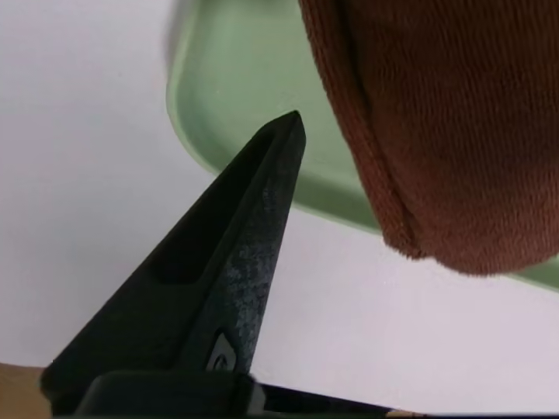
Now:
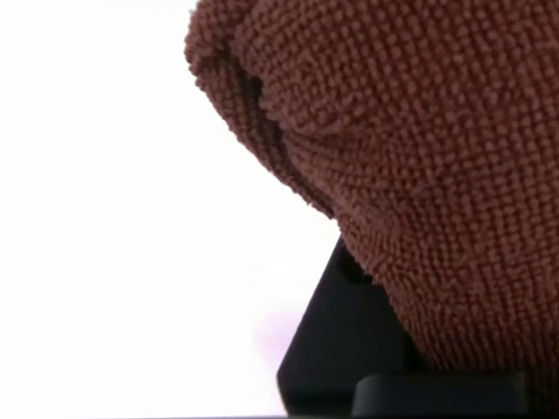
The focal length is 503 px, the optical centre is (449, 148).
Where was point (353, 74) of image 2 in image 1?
moved
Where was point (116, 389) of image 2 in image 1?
out of view
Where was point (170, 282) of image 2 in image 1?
out of view
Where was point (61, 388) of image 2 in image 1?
out of view
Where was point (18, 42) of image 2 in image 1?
out of view
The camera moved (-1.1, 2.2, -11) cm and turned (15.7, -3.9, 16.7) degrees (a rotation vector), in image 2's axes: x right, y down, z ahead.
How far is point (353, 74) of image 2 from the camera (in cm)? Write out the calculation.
Match in image 1: it moved, so can't triangulate
Depth ≈ 5.6 cm
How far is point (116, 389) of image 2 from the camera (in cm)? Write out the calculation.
Match in image 1: out of view, so can't triangulate
Depth ≈ 28.8 cm
